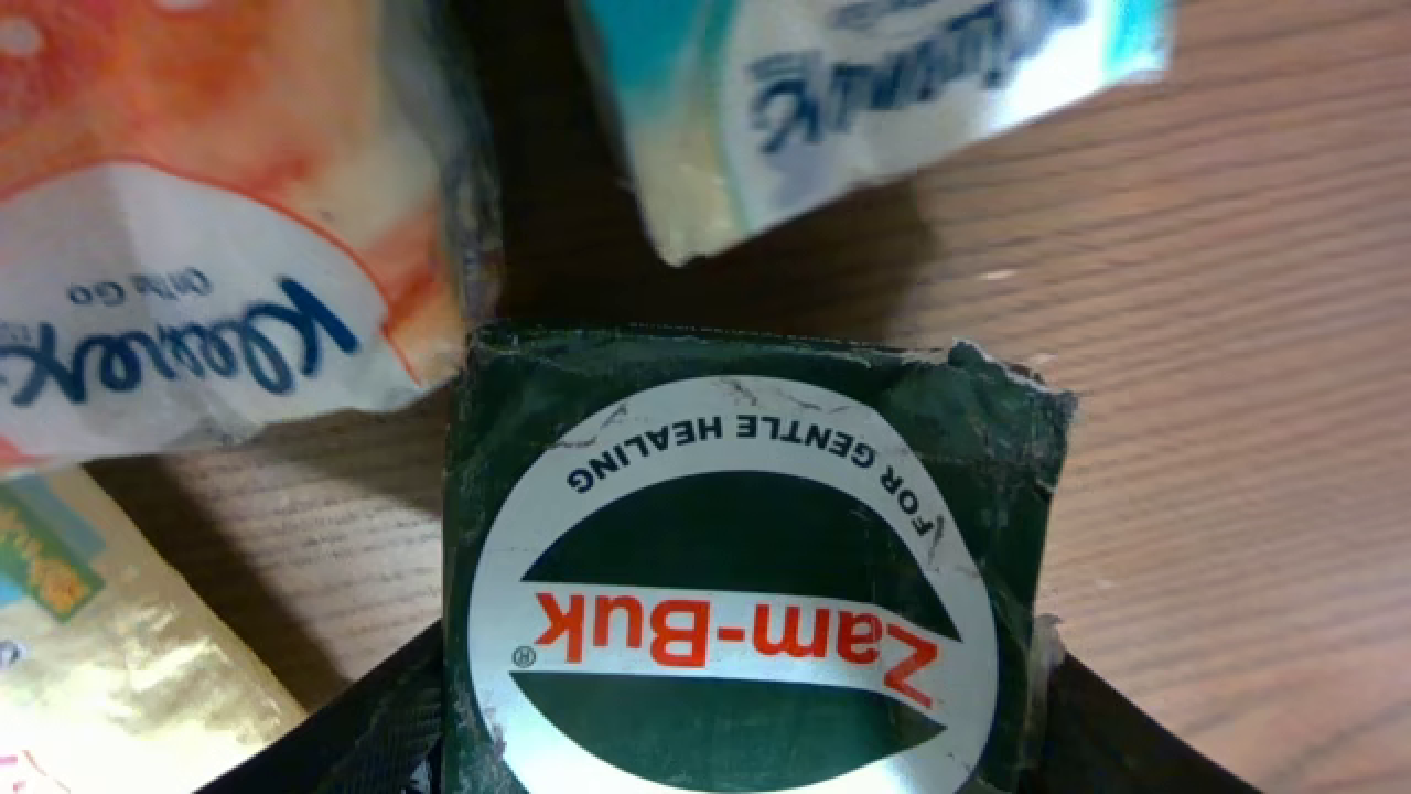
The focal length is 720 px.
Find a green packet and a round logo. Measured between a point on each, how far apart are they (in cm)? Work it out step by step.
Green packet: pixel (746, 506), depth: about 7.0 cm
Round logo: pixel (733, 625), depth: about 7.1 cm
Difference across the image: about 1.2 cm
Depth difference = 7.1 - 7.0 = 0.1 cm
Distance = sqrt(difference across the image^2 + depth difference^2) = sqrt(1.2^2 + 0.1^2) = 1.2 cm
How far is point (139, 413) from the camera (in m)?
0.07
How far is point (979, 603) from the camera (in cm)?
7.1
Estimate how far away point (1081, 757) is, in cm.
6.5
